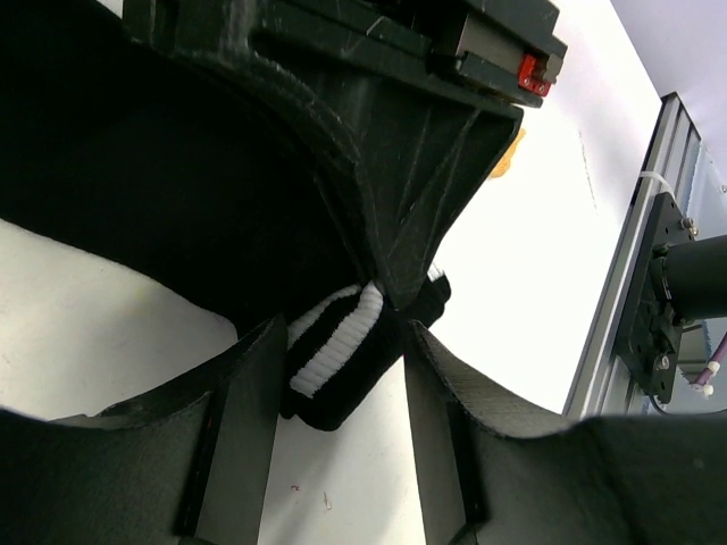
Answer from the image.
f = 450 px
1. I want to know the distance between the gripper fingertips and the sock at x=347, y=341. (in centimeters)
0.8
